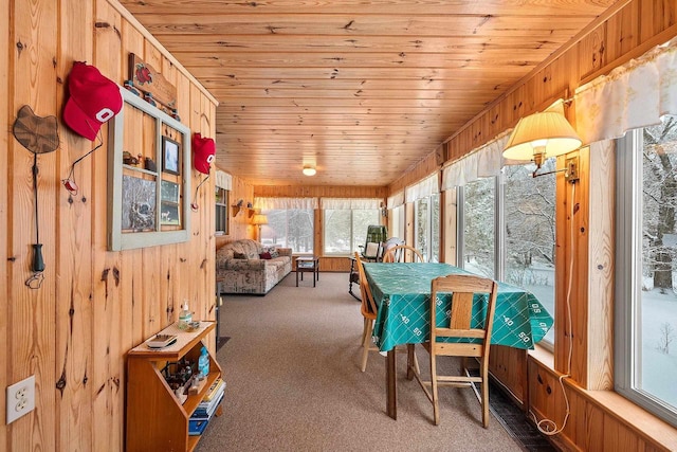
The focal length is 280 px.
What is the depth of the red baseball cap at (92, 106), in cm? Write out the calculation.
Opposite edges: (68, 73), (118, 113)
Physical size ≈ 23.2 cm
Size in the image = √((118 − 68)² + (113 − 73)²) = 64 px
Depth = focal length × physical size / size in the image = 280 × 23.2 / 64 = 101.5 cm
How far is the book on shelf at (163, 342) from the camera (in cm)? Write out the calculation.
Opposite edges: (147, 341), (176, 341)
Physical size ≈ 14.0 cm
Size in the image = 176 − 147 = 29 px
Depth = focal length × physical size / size in the image = 280 × 14.0 / 29 = 135.2 cm
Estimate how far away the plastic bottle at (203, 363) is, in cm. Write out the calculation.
Opposite edges: (203, 345), (203, 377)
Physical size ≈ 19.2 cm
Size in the image = 377 − 345 = 32 px
Depth = focal length × physical size / size in the image = 280 × 19.2 / 32 = 168.0 cm
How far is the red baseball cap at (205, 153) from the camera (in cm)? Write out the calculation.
Opposite edges: (200, 133), (200, 173)
Physical size ≈ 26.1 cm
Size in the image = 173 − 133 = 40 px
Depth = focal length × physical size / size in the image = 280 × 26.1 / 40 = 182.7 cm
